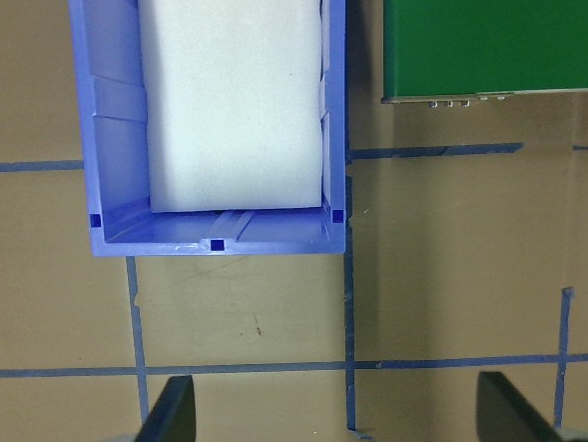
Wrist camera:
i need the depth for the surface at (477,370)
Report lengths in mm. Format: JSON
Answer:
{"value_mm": 523}
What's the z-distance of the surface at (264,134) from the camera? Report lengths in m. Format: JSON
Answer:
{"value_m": 0.45}
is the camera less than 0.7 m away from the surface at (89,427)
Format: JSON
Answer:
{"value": true}
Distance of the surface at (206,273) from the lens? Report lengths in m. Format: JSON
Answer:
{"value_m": 0.51}
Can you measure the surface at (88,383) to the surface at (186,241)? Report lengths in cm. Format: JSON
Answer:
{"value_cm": 29}
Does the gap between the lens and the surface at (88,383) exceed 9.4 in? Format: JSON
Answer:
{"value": true}
